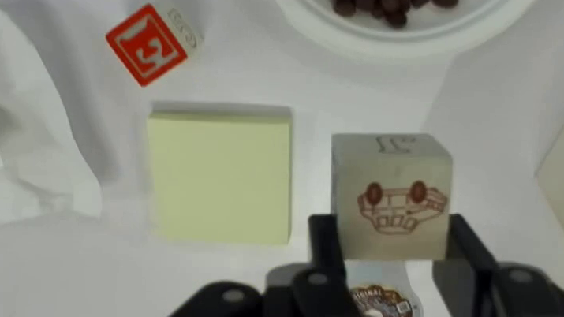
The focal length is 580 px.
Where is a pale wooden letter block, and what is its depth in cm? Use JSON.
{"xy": [395, 207], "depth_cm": 15.5}
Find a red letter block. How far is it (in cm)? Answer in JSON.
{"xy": [147, 44], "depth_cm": 26.6}
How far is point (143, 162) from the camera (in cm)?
33.1
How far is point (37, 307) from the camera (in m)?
0.392
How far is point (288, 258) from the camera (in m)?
0.349
